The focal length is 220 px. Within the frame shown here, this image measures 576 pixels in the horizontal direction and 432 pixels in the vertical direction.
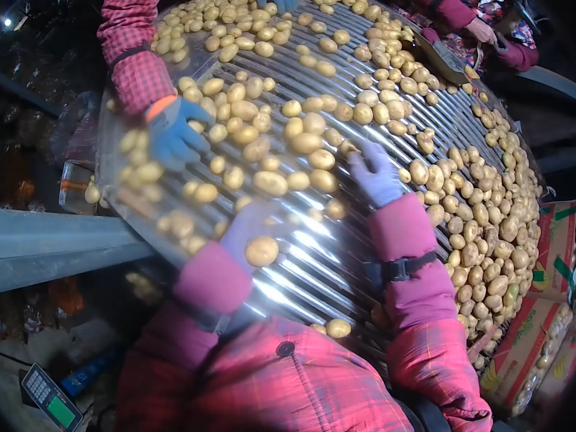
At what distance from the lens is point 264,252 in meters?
0.32

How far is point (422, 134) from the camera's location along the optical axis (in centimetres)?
42.5

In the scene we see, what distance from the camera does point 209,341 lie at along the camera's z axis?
0.875 feet

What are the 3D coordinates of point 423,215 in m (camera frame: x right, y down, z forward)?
(0.193, -0.001, 0.272)

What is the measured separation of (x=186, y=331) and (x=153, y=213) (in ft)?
0.78

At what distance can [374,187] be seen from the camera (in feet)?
0.99

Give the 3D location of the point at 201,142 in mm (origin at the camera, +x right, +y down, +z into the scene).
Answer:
(-160, -139, 378)

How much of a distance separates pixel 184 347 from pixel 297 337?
15.4 centimetres

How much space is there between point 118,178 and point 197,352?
1.221 feet

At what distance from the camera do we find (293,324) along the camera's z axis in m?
0.24

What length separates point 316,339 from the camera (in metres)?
0.22

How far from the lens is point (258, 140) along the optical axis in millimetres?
389

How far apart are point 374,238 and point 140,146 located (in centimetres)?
48.8

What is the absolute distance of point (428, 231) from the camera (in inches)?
10.74

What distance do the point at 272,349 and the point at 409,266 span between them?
0.704ft

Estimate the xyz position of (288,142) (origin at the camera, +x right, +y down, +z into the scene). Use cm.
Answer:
(0.2, -14.0, 40.8)

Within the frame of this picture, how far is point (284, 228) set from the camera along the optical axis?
1.336 feet

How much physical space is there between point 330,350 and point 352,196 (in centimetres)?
29.7
